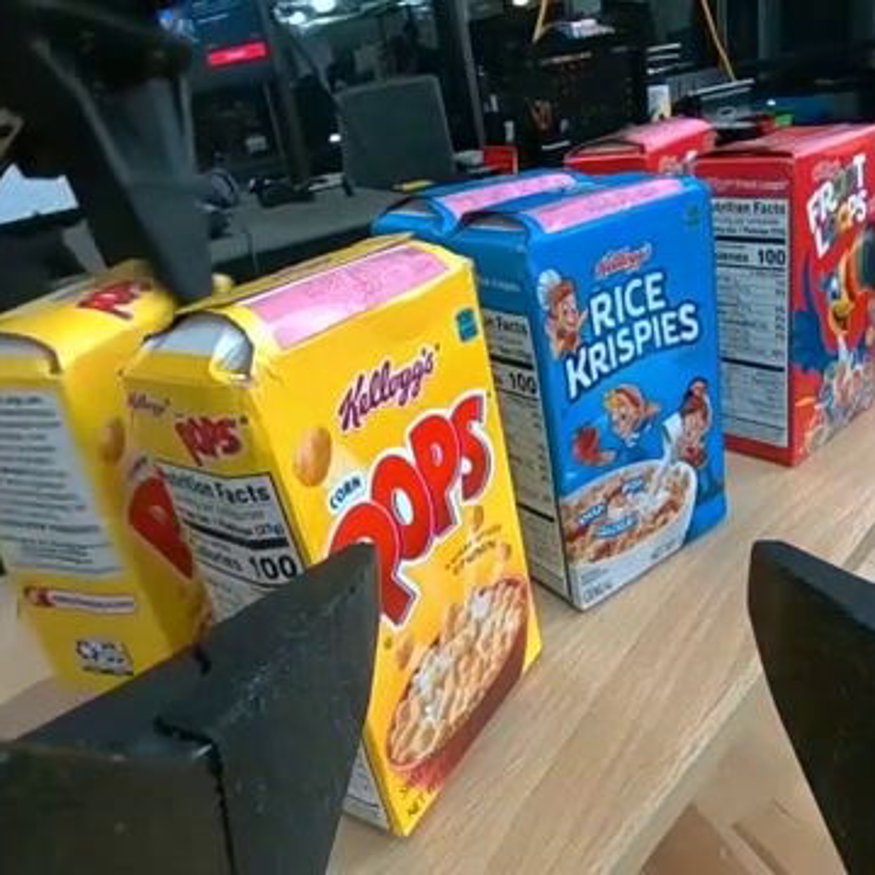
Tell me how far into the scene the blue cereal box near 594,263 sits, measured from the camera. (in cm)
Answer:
The blue cereal box near 594,263 is at a depth of 24.5 centimeters.
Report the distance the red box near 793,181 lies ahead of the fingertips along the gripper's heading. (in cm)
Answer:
In the pointing direction, the distance still to close between the jaws and the red box near 793,181 is 22.2 centimeters.
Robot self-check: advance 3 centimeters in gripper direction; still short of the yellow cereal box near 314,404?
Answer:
Yes
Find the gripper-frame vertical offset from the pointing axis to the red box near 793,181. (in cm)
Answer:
The up/down move of the end effector in its own frame that lines it up with the red box near 793,181 is 4.1 centimeters up.
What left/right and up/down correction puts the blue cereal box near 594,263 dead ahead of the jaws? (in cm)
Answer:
The sideways and vertical offset from the gripper's axis to the blue cereal box near 594,263 is 1.7 centimeters to the right and 2.0 centimeters up.
